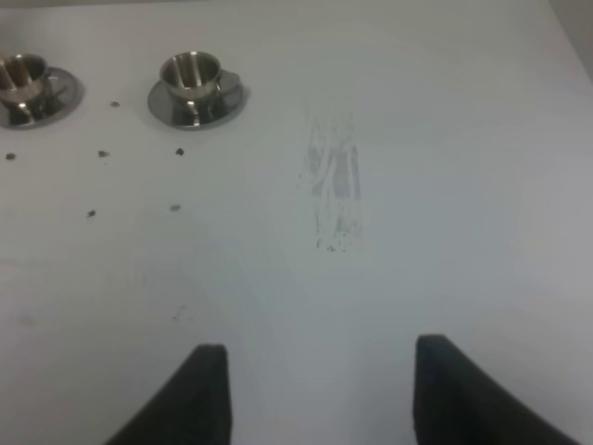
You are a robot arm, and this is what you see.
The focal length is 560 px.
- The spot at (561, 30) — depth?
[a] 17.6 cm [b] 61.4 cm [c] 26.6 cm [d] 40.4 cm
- [b]
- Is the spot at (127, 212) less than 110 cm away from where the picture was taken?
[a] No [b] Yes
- [b]
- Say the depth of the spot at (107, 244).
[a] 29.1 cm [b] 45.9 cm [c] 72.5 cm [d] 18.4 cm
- [b]
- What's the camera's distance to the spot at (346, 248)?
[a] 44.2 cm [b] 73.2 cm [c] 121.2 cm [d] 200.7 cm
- [a]
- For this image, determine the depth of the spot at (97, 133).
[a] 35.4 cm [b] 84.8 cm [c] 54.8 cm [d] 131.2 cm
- [c]
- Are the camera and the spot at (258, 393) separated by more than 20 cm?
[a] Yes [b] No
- [a]
